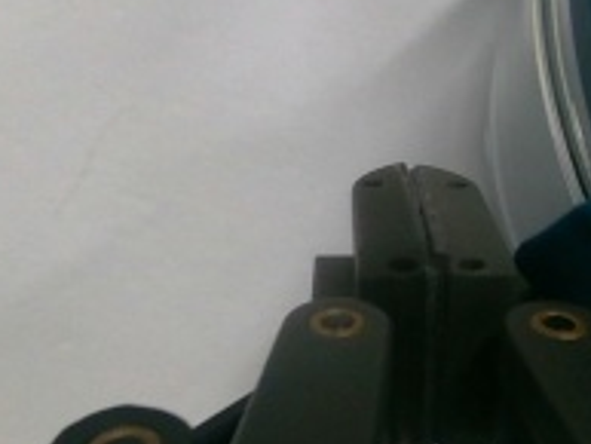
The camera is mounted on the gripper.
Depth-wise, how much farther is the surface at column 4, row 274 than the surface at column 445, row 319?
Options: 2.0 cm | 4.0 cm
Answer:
4.0 cm
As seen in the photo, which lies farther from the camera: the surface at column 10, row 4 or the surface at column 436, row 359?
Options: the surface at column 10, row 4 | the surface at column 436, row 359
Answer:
the surface at column 10, row 4
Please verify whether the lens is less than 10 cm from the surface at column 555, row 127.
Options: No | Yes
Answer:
Yes
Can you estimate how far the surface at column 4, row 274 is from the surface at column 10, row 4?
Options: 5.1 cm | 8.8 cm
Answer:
5.1 cm
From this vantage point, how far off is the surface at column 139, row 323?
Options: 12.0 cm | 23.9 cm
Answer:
12.0 cm
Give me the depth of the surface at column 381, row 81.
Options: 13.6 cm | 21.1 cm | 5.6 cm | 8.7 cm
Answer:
13.6 cm
